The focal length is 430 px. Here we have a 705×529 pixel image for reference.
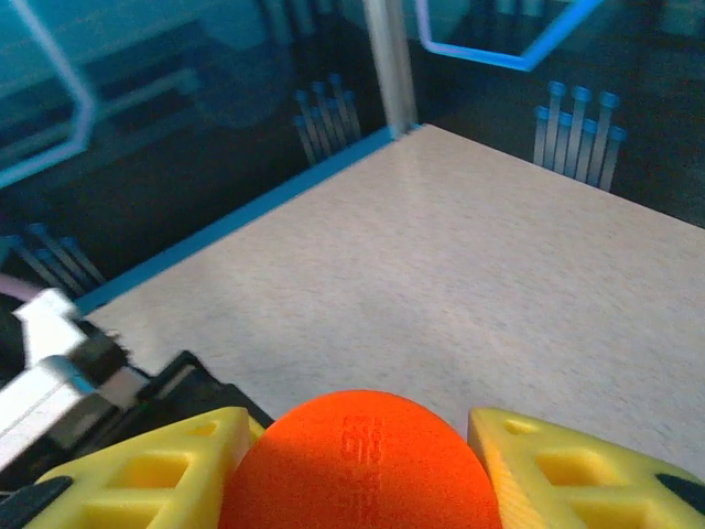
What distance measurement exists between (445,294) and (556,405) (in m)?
0.176

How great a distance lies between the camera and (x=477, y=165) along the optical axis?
0.705 meters

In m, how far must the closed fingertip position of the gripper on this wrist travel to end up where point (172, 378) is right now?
0.160

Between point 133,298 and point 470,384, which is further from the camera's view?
point 133,298

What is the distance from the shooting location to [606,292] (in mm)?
474

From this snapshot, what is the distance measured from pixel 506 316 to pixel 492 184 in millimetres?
260

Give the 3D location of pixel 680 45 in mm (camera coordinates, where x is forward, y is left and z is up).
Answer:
(437, -333, 228)

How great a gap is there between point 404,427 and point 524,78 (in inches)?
25.60

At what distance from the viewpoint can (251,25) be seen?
661mm

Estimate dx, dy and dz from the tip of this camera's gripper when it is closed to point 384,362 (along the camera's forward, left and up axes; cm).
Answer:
(38.4, -3.3, -6.8)

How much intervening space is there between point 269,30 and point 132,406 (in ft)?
2.121

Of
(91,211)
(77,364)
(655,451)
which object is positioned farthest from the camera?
(91,211)

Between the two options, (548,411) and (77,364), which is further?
(548,411)

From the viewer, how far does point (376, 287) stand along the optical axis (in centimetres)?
56.1

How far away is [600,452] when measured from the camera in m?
0.069

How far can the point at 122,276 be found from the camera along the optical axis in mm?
734

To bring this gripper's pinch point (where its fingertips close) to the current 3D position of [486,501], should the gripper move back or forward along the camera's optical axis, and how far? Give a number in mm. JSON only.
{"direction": "back", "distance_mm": 18}

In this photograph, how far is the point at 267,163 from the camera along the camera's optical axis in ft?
2.585

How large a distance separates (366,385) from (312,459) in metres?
0.392

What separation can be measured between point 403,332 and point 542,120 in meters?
0.380

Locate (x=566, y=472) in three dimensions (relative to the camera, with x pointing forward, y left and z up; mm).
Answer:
(71, -35, -34)

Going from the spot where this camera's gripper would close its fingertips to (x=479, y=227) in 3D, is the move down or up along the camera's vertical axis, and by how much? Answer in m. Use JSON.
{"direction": "up", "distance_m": 0.092}

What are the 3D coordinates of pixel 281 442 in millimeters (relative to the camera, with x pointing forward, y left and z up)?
(82, 14, -33)

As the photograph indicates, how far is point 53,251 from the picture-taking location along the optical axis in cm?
65.8

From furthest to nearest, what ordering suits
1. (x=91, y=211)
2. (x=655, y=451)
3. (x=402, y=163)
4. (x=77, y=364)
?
(x=402, y=163) → (x=91, y=211) → (x=655, y=451) → (x=77, y=364)

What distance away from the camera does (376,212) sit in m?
0.678

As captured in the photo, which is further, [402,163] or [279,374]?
[402,163]
